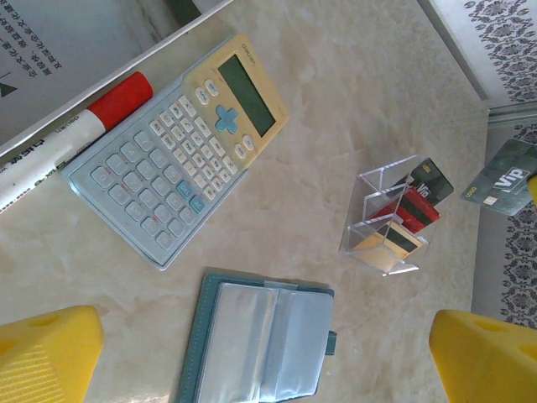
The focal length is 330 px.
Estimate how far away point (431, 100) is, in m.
0.52
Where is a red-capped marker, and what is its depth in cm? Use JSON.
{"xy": [75, 134], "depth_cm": 17.0}
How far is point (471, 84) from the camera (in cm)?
64.5
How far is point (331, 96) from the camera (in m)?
0.34
